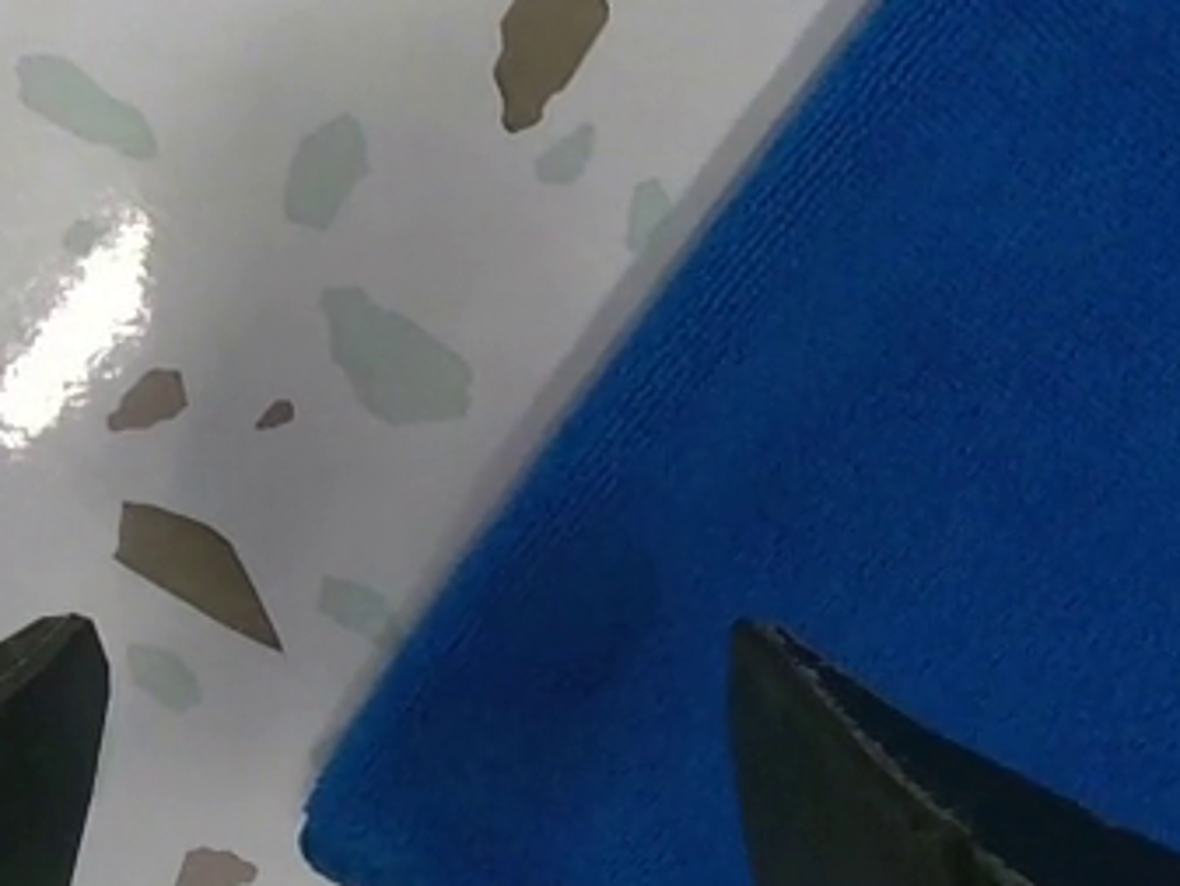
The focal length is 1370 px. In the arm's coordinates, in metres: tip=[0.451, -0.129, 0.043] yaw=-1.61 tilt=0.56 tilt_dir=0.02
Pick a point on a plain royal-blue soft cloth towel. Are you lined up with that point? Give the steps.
Plain royal-blue soft cloth towel: pixel (1111, 372)
Where the gripper would land: (425, 548)
Error right in the image ≈ 0.084 m
Error up in the image ≈ 0.024 m
Image right, in the arm's axes = (cos(yaw), sin(yaw)) = (cos(-1.61), sin(-1.61)) = (-0.039, -0.999)
Image up, in the arm's axes = (-sin(yaw), cos(yaw)) = (0.999, -0.039)
Move = error right * image right + error up * image up = 0.084 * (-0.039, -0.999) + 0.024 * (0.999, -0.039) = (0.021, -0.085) m
Goal = tip + move = (0.451, -0.129) + (0.021, -0.085) = (0.472, -0.214) m
Distance to move = sqrt(0.021^2 + (-0.085)^2) = 0.088 m
Lined up (within 0.02 m)? 0.088 >= 0.02, so no
